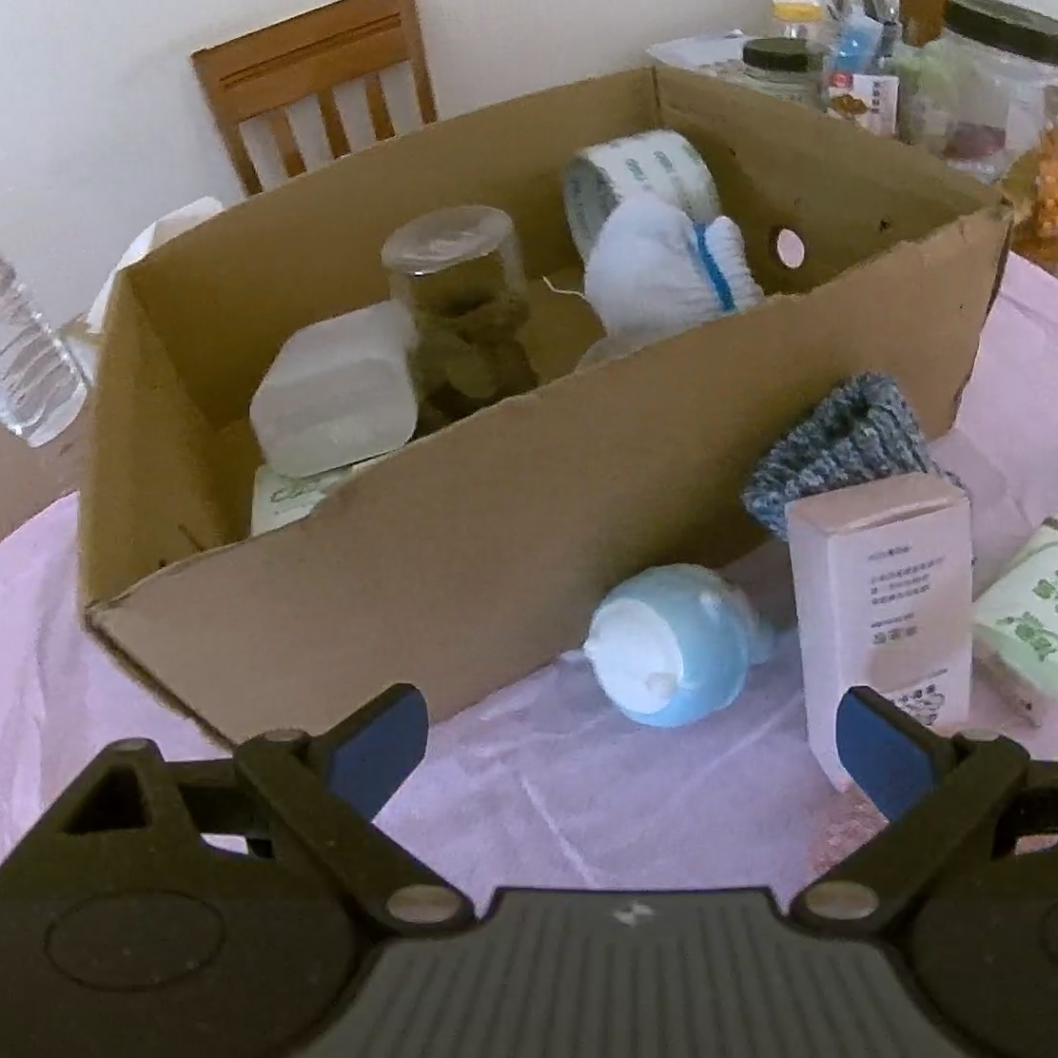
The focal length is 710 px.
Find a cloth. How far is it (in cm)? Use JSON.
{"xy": [865, 434], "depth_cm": 15.9}
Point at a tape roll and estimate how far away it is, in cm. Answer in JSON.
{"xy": [658, 164], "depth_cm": 26.6}
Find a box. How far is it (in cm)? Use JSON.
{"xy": [462, 558], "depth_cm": 15.1}
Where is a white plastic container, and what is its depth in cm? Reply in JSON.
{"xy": [336, 400], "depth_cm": 22.8}
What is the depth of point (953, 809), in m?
0.07
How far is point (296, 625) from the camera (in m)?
0.14
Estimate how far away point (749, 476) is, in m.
0.19
